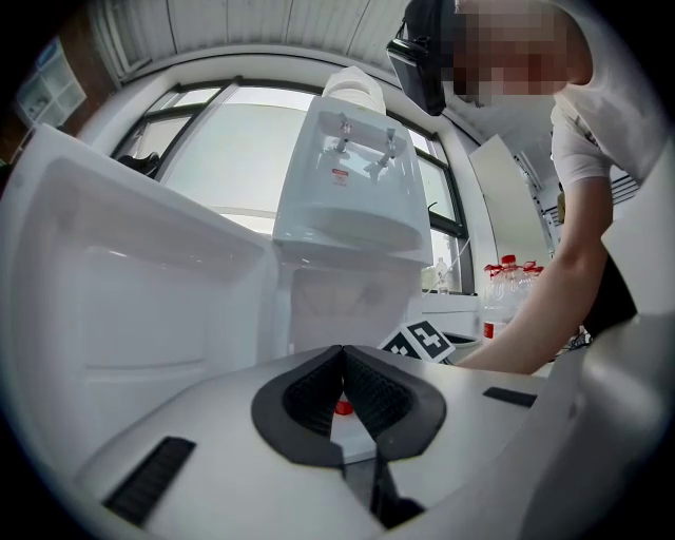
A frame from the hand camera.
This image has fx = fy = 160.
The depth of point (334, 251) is 0.25 m.
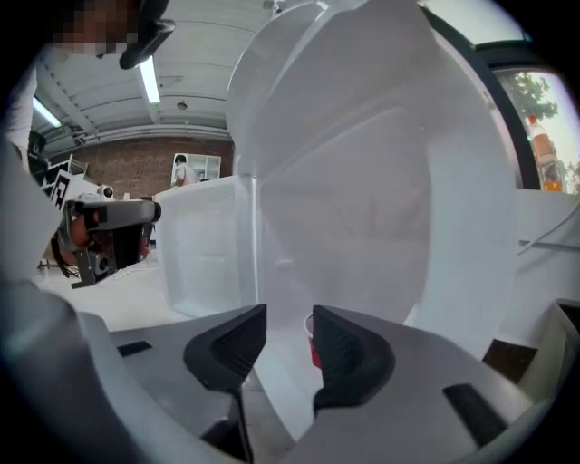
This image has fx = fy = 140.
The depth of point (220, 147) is 2.78 m.
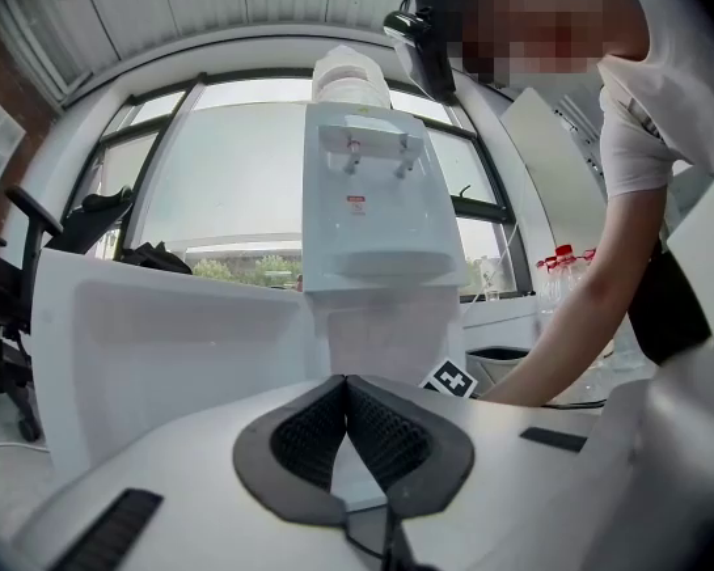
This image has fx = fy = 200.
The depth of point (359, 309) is 0.33 m.
